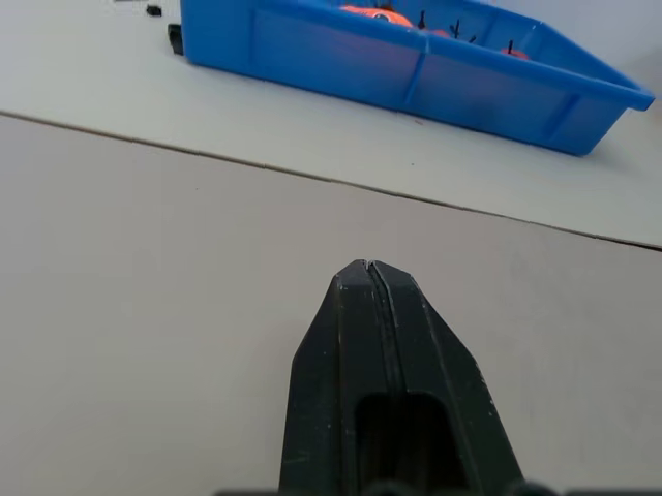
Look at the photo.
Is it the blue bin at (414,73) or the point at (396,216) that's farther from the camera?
the blue bin at (414,73)

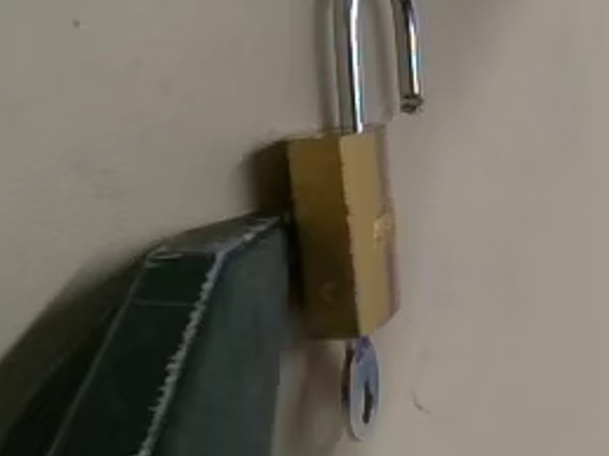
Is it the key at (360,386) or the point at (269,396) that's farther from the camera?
the key at (360,386)

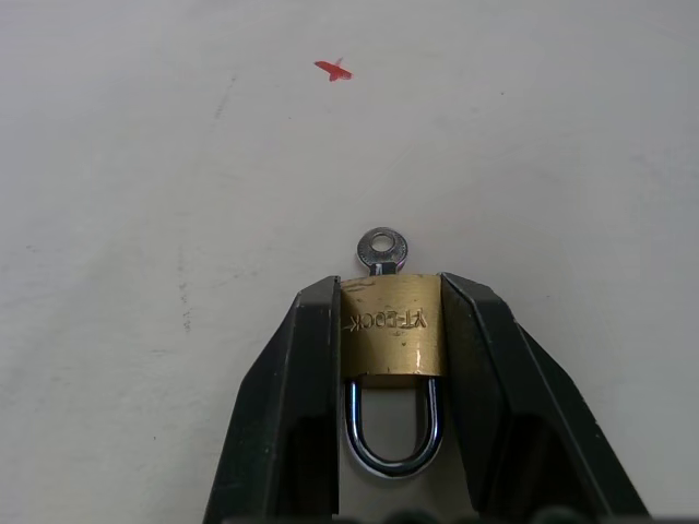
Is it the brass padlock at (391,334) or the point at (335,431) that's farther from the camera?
the brass padlock at (391,334)

